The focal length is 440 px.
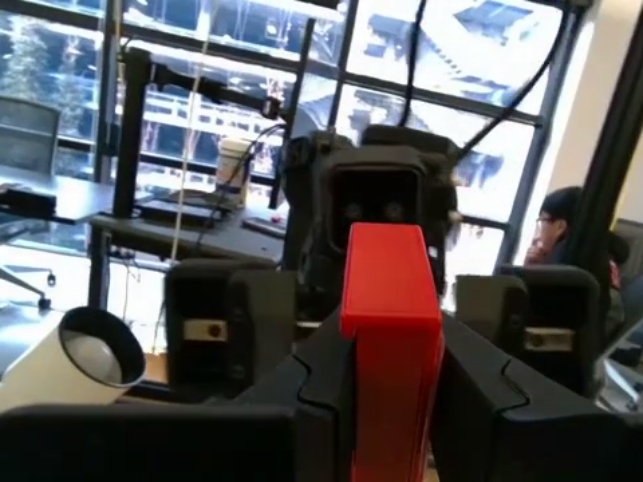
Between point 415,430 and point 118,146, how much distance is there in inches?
43.28

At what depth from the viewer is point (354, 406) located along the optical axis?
0.079 meters

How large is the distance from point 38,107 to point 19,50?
2.563 feet

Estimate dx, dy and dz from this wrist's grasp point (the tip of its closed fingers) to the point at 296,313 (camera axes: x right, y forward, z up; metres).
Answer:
(-0.026, 0.069, -0.010)

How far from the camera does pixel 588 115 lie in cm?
289.1

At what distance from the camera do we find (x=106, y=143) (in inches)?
124.15

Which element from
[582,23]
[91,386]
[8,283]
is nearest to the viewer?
[91,386]

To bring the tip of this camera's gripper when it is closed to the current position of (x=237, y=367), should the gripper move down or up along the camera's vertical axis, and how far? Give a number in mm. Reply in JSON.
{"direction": "down", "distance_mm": 33}

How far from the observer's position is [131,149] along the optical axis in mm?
1039

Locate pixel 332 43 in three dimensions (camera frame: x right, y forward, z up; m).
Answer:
(0.084, 3.074, 1.399)

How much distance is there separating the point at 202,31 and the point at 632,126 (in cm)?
310.9

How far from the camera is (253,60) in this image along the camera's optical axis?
3.138 m

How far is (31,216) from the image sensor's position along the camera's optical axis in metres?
1.677

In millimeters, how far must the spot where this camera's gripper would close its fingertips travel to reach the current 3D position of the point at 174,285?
117

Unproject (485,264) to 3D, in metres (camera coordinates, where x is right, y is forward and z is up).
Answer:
(1.356, 3.506, -0.194)

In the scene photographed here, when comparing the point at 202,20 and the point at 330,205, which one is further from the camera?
the point at 202,20

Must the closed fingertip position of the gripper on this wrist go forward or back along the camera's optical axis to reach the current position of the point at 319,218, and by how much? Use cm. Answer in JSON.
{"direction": "forward", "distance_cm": 9.4}

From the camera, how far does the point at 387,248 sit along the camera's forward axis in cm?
9.8

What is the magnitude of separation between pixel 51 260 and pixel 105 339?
9.906 feet

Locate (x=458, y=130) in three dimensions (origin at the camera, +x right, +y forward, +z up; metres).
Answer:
(1.050, 3.260, 0.843)

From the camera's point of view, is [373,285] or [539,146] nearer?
[373,285]

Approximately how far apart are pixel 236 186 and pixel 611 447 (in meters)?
1.382

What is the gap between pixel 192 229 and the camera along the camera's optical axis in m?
1.060

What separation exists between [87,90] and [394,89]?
2157 mm

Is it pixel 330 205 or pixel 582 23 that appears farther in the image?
pixel 582 23

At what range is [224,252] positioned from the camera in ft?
3.203

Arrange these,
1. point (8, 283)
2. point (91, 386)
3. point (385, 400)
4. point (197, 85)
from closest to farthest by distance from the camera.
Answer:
point (385, 400)
point (91, 386)
point (197, 85)
point (8, 283)
